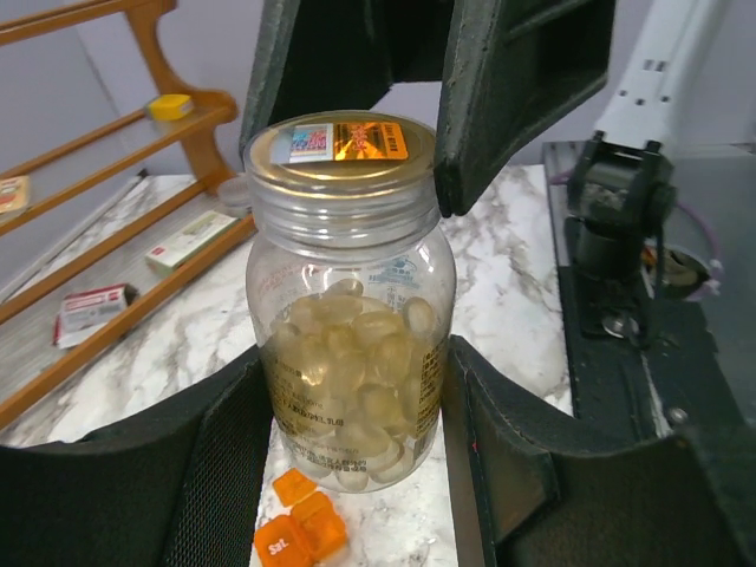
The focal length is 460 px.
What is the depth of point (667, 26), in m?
0.371
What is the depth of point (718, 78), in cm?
61.4
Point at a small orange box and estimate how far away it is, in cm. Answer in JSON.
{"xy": [279, 540], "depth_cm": 31.4}
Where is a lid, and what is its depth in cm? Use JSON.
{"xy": [343, 186], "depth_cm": 7.8}
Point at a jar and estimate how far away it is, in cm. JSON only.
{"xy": [352, 277], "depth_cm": 9.0}
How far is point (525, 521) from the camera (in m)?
0.066
